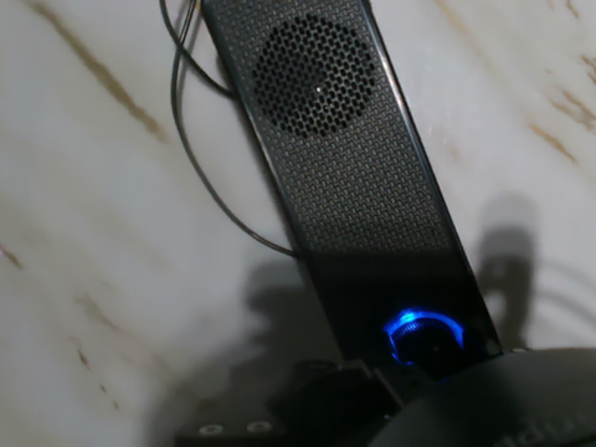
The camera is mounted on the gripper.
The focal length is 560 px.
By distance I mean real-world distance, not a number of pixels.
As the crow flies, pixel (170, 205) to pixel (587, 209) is 192 mm.
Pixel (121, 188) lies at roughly 284 mm from the camera.
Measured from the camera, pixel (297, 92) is 215 mm away.
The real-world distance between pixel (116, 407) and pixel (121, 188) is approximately 104 mm.
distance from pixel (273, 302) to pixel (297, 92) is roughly 109 mm
